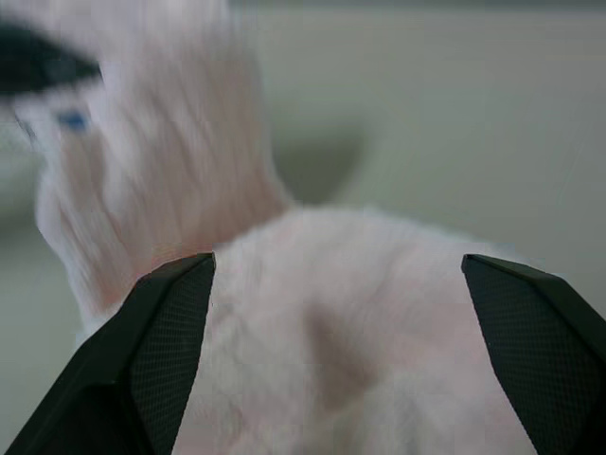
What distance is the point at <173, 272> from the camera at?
3.2 inches
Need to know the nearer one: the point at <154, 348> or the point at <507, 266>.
The point at <154, 348>
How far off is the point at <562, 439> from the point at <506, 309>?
1.0 inches
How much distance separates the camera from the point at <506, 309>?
3.3 inches
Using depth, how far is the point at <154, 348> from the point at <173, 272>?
0.8 inches
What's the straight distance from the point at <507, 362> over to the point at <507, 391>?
0.3 inches
